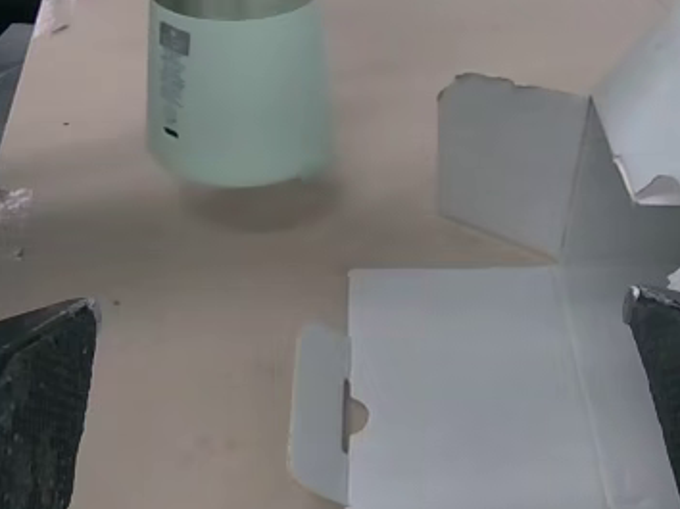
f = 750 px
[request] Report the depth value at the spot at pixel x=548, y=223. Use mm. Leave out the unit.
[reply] 281
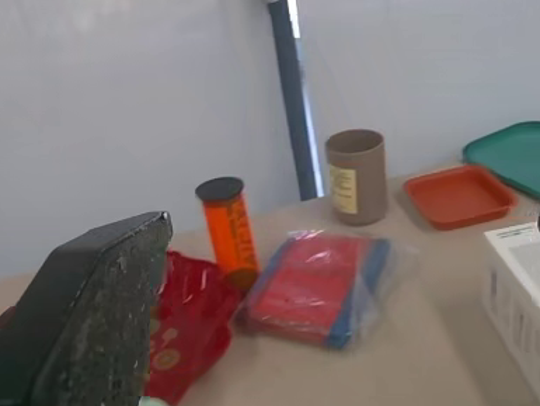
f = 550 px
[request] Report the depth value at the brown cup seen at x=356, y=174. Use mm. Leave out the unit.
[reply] 720
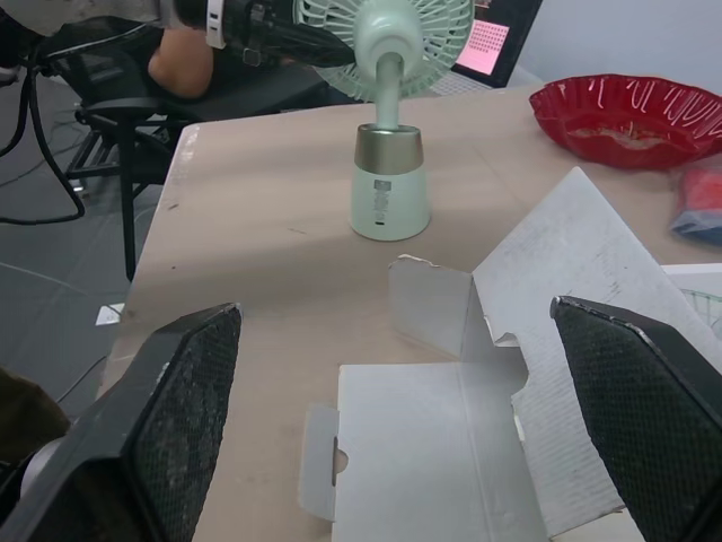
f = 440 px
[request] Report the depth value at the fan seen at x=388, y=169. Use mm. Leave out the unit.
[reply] 372
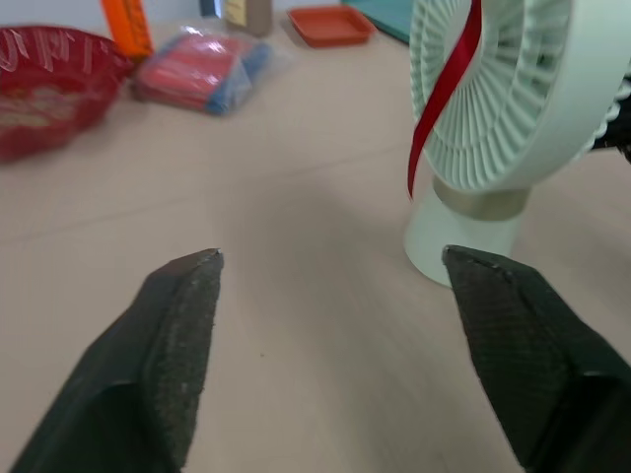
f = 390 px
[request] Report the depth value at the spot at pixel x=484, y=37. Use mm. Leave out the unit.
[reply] 178
